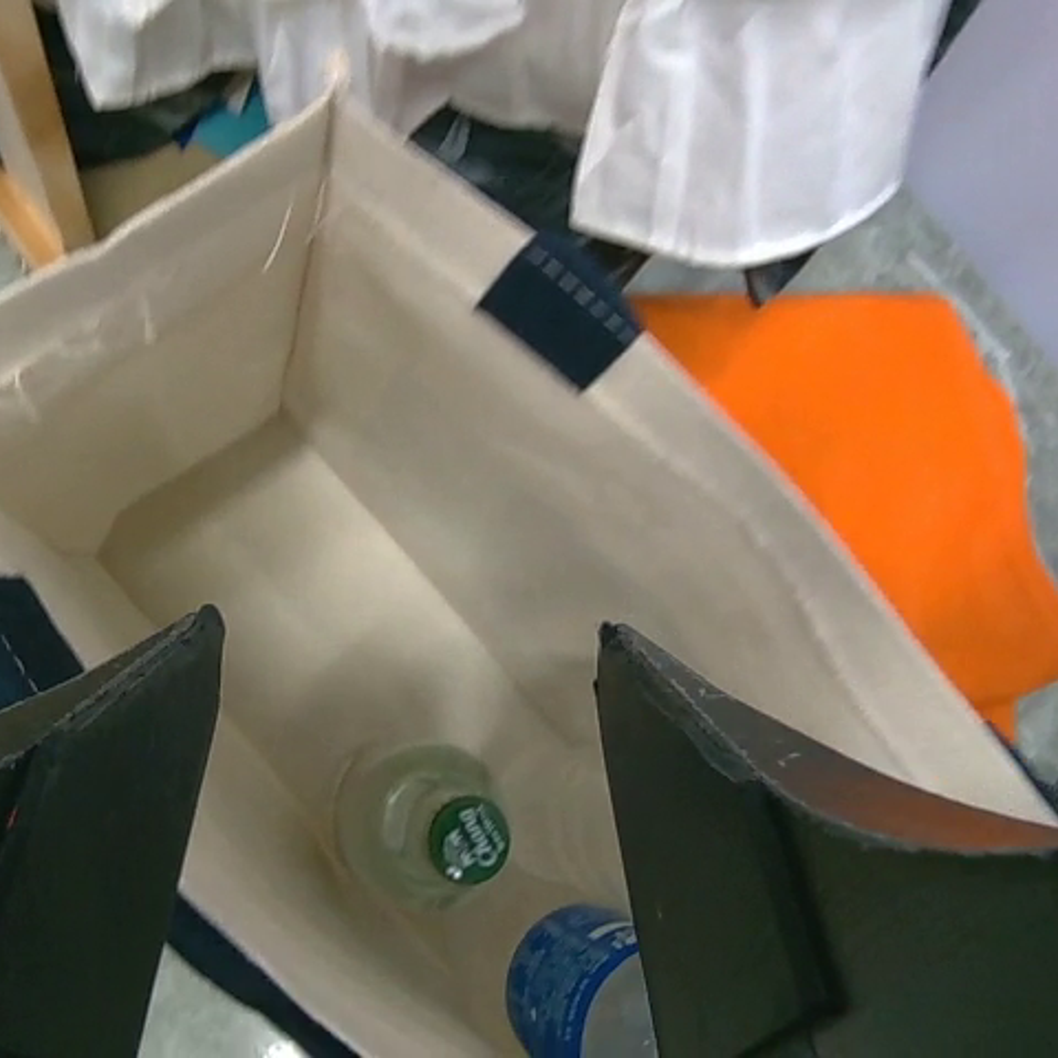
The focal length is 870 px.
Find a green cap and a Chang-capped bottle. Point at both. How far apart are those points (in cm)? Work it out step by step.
Green cap: at (468, 838), depth ≈ 27.1 cm
Chang-capped bottle: at (417, 816), depth ≈ 28.3 cm
Offset in the image plane ≈ 1.7 cm
Depth offset = 28.3 − 27.1 = 1.2 cm
Distance = √(offset in the image plane² + depth offset²) = √(1.7² + 1.2²) = 2.1 cm
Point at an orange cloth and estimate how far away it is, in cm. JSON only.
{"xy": [869, 395], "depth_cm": 52.1}
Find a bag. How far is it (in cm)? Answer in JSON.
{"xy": [329, 406], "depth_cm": 40.0}
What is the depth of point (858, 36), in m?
0.232
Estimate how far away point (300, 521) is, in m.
0.449
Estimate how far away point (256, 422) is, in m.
0.432
